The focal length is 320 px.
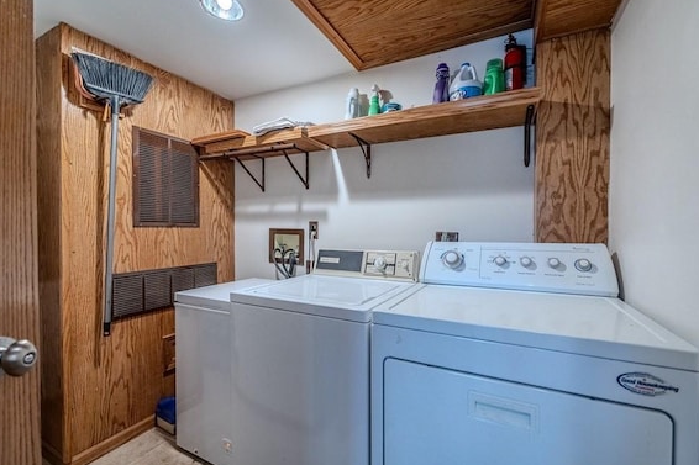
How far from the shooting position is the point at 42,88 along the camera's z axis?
1684mm

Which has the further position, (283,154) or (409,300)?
(283,154)

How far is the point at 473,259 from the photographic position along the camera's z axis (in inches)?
54.9

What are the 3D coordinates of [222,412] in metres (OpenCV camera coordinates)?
(-0.63, 0.90, 1.60)

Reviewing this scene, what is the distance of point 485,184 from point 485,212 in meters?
0.15

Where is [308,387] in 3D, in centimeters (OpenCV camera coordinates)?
(-14, 54, 110)

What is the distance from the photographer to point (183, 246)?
217cm

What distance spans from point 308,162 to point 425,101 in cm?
85

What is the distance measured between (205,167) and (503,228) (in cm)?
201

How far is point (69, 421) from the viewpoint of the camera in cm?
164

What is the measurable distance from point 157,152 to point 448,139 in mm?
1780

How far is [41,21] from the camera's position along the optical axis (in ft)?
5.18

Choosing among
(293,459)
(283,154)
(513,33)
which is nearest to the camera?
(293,459)

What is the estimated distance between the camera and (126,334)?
1.88 m

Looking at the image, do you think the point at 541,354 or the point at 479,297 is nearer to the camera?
the point at 541,354

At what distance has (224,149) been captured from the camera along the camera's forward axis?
2102mm

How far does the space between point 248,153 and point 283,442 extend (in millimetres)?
1731

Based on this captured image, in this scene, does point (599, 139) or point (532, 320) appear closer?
point (532, 320)

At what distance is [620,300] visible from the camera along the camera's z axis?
1101 mm

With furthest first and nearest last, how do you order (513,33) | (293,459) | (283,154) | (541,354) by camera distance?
(283,154)
(513,33)
(293,459)
(541,354)

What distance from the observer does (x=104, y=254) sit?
1.77m

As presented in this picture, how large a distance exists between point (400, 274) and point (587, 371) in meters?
0.95

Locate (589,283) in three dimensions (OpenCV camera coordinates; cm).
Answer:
(90, 19, 116)
